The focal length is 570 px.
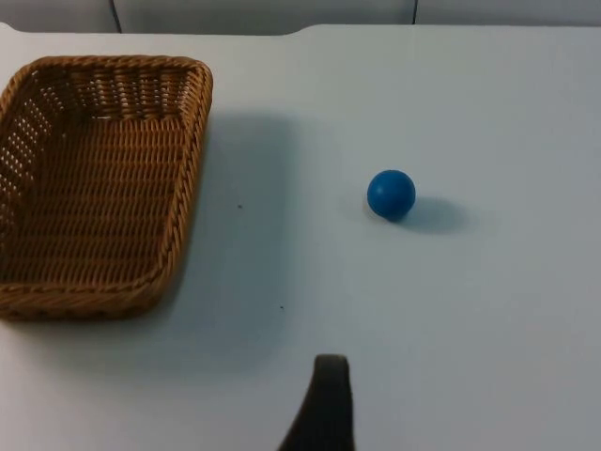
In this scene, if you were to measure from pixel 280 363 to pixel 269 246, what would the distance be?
116mm

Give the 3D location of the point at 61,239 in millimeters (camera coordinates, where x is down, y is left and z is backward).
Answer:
(-2, 207, -503)

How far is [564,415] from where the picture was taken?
15.79 inches

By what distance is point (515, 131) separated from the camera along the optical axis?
1.975 feet

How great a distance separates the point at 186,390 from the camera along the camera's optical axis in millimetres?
419

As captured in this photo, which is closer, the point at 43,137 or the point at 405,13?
the point at 43,137

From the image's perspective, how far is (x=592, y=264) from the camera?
19.12 inches

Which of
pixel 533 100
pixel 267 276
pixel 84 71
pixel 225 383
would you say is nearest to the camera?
pixel 225 383

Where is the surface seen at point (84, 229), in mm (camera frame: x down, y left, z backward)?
(-11, 191, -510)

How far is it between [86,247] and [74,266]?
0.021m

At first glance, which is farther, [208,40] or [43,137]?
[208,40]

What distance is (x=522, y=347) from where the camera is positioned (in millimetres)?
436

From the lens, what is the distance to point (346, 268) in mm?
489

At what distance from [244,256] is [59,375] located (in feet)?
0.561

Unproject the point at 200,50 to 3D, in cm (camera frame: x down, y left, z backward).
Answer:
(-23.9, 12.3, -71.6)

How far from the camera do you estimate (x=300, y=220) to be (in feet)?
1.726

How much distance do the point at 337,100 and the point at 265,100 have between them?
8.1 cm

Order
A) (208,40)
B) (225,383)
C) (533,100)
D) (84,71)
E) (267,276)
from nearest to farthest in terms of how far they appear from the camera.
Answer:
(225,383), (267,276), (84,71), (533,100), (208,40)

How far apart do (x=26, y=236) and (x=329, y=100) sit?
1.124 feet

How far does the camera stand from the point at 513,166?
22.31 inches

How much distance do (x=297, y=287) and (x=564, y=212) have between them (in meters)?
0.256

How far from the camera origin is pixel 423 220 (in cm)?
52.3

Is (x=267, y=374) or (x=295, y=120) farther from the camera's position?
(x=295, y=120)
